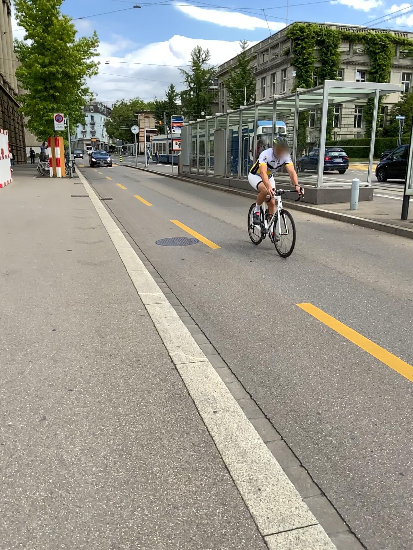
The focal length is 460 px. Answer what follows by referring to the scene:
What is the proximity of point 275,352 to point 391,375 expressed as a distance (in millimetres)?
846

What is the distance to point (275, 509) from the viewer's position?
1.85 meters

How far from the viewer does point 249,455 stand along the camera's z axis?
2.19 meters

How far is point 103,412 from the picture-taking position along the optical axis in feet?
8.17

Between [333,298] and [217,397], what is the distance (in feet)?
7.86

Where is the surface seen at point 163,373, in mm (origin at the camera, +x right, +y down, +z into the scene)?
(-285, 653, 2967)

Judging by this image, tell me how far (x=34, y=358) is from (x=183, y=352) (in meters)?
1.01

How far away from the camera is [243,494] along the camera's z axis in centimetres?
193

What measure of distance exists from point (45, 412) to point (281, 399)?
140cm

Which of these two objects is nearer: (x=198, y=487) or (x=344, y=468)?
(x=198, y=487)

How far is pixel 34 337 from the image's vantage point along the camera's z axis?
3457 mm

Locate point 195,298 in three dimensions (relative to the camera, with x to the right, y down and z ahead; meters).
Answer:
(-0.12, 0.26, 4.74)

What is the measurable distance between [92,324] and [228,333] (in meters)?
1.13

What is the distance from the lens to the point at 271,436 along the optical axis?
8.20 feet

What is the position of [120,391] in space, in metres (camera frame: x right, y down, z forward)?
(-0.52, 0.70, 2.72)

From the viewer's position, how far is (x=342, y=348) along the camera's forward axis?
139 inches

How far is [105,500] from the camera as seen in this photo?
6.12 ft

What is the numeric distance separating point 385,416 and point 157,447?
1329 mm

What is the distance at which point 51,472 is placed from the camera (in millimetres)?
2021
